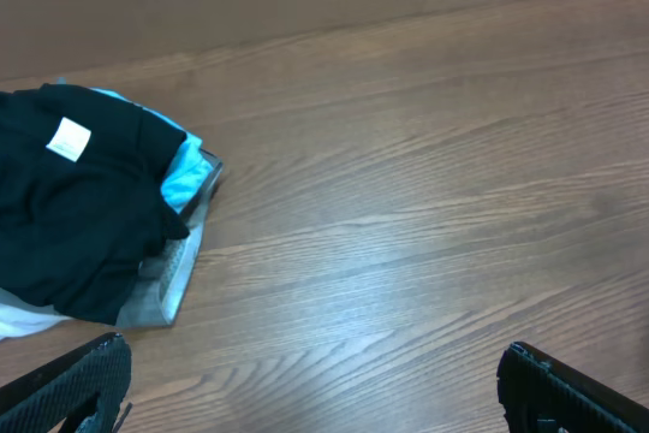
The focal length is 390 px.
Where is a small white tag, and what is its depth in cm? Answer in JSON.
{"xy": [67, 140], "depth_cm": 35.4}
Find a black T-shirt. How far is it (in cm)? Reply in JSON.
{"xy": [52, 203], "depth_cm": 36.0}
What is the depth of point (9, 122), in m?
0.339
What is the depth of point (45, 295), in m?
0.347
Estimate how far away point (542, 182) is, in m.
0.604
